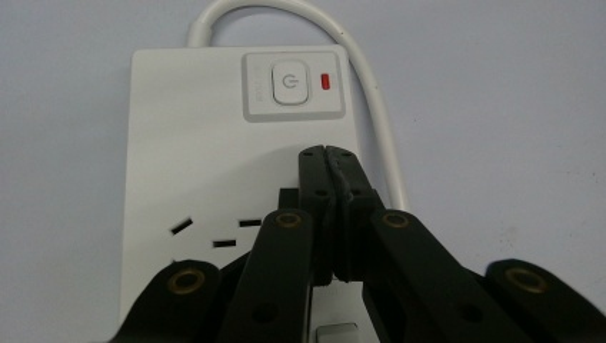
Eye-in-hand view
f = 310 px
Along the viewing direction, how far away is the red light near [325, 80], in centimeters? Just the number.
12.2
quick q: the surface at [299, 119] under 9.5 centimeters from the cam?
No
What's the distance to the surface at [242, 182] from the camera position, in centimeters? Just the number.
11.2
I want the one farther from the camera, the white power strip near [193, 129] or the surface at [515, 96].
surface at [515, 96]
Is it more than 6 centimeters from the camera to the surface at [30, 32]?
Yes
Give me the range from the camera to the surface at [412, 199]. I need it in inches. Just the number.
5.5
